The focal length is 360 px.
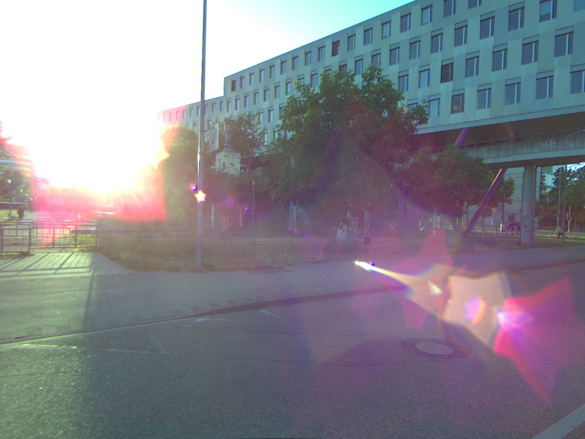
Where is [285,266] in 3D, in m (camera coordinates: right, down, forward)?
(-0.19, 1.25, 9.86)

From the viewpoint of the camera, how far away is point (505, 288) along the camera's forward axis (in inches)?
335

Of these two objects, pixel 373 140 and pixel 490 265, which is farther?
pixel 373 140

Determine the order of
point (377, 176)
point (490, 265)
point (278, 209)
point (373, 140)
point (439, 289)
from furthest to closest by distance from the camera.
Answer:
point (278, 209) > point (377, 176) > point (373, 140) > point (490, 265) > point (439, 289)

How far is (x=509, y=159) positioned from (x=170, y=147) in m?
43.6

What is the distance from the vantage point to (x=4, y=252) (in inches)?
410

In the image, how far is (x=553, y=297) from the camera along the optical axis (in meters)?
7.71

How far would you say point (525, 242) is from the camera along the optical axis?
24830mm

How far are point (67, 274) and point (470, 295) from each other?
8.37 m

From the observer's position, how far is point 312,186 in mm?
14674

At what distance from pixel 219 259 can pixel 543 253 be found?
16.1 m

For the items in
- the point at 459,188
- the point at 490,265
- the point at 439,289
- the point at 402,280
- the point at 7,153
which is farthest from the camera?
the point at 7,153

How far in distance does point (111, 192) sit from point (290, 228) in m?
21.0

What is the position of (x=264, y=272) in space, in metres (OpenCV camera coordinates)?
(-0.69, 1.25, 8.89)

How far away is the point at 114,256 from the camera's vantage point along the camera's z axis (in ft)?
34.1

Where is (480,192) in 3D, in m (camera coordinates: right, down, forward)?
(31.48, -4.29, 61.44)

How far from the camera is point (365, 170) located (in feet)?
47.9

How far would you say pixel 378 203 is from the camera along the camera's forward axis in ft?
50.1

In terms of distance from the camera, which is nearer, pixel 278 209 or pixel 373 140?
pixel 373 140

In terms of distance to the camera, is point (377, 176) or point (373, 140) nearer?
point (373, 140)

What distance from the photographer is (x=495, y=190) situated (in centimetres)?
6070

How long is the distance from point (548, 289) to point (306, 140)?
901 cm

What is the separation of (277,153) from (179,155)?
2743 centimetres
